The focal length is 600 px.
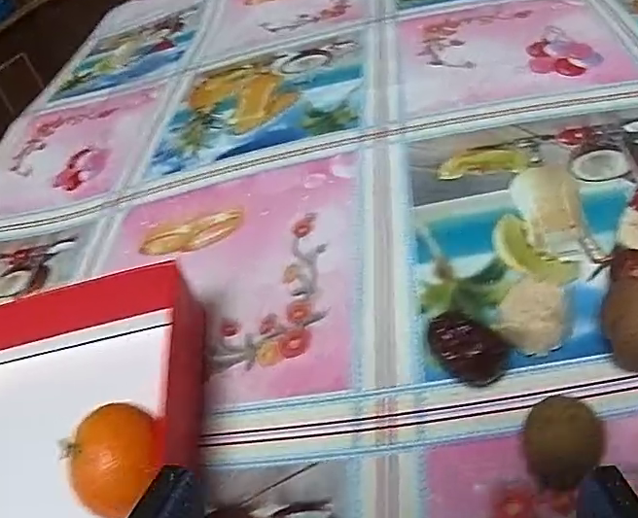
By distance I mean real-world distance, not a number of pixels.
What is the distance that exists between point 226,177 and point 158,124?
0.340 feet

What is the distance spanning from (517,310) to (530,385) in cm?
2.2

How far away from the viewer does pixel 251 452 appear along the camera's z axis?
0.178 meters

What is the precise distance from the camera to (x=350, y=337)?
0.199m

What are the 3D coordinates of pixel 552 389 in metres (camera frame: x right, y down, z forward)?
(0.067, 0.037, 0.161)

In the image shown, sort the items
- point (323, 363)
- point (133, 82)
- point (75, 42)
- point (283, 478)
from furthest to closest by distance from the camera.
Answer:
1. point (75, 42)
2. point (133, 82)
3. point (323, 363)
4. point (283, 478)

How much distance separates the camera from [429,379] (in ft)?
0.582

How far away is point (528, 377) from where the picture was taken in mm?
166

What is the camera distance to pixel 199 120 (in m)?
0.351

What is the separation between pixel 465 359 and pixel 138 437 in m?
0.094

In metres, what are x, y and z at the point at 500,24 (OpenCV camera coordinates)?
(0.106, -0.144, 0.333)

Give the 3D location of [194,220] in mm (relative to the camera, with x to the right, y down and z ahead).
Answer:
(-58, -19, 276)

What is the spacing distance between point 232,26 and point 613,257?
14.86 inches

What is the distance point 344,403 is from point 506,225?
0.293 feet

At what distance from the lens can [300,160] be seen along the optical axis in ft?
0.923

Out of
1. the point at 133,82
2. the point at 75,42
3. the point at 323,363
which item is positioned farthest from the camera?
the point at 75,42

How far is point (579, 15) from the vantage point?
1.054 ft

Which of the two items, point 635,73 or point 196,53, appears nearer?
point 635,73

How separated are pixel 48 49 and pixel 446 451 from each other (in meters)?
1.457

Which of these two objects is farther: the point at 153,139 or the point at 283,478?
the point at 153,139

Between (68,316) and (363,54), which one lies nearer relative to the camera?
(68,316)

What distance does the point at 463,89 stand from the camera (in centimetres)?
28.9

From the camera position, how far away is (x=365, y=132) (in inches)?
11.12
